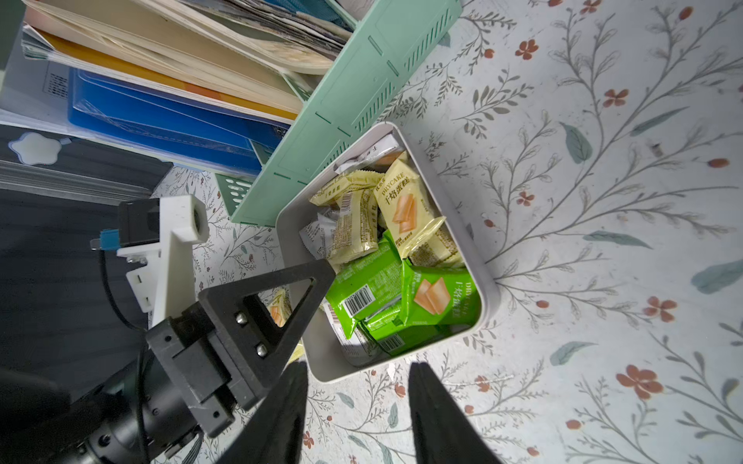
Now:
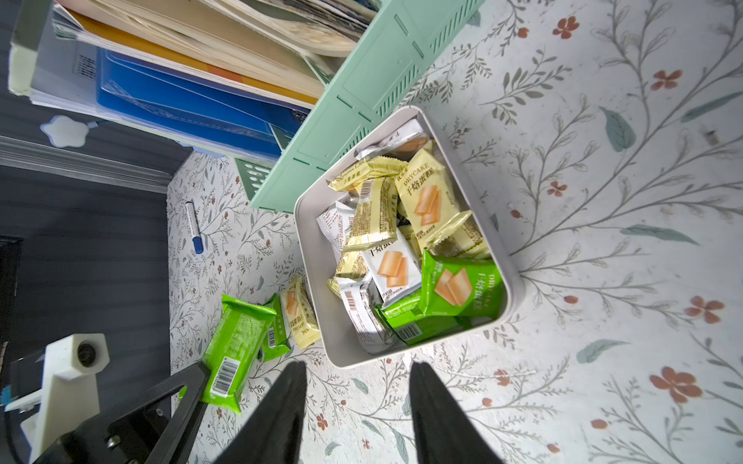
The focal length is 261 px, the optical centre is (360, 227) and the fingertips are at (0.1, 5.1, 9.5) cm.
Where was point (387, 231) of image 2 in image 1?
[368, 241]
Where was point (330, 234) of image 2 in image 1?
[313, 247]
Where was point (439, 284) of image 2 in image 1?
[418, 293]
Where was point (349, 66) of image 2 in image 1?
[326, 83]
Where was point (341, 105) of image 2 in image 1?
[320, 121]
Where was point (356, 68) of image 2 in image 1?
[333, 85]
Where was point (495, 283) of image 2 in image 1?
[472, 290]
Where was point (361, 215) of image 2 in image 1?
[343, 227]
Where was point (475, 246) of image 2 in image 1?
[451, 256]
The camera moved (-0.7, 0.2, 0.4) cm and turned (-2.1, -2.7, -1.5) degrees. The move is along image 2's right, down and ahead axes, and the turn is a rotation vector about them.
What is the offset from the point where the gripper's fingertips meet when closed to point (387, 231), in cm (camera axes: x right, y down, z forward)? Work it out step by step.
In image 1: (368, 241)
Lens distortion: small
Without the rotation = (368, 241) rotated by (2.1, 2.7, 1.5) degrees = (380, 232)
Shift in x = 380 - 387 = -7 px, too small to triangulate
Estimated depth ≈ 22.9 cm
Right of the camera = (x - centre x) · depth / focal length = (387 - 360) · 22.9 / 261 = 2.4 cm
Down from the camera = (y - centre y) · depth / focal length = (231 - 227) · 22.9 / 261 = 0.4 cm
From the fingertips = (right, down, depth) - fingertips = (2.4, 0.4, 22.9) - (0.1, 5.1, 9.5) = (2.3, -4.7, 13.4) cm
If I closed now, would that point be between the fingertips? no
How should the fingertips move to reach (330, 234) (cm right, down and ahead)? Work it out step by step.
In image 1: (313, 247)
Lens distortion: small
Without the rotation = (313, 247) rotated by (2.1, 2.7, 1.5) degrees = (325, 236)
Shift in x = 325 - 330 = -5 px, too small to triangulate
Estimated depth ≈ 33.0 cm
Right of the camera = (x - centre x) · depth / focal length = (330 - 360) · 33.0 / 261 = -3.8 cm
Down from the camera = (y - centre y) · depth / focal length = (234 - 227) · 33.0 / 261 = 0.9 cm
From the fingertips = (right, down, depth) - fingertips = (-3.8, 0.9, 33.0) - (0.1, 5.1, 9.5) = (-3.9, -4.2, 23.5) cm
If I closed now, would that point be between the fingertips? no
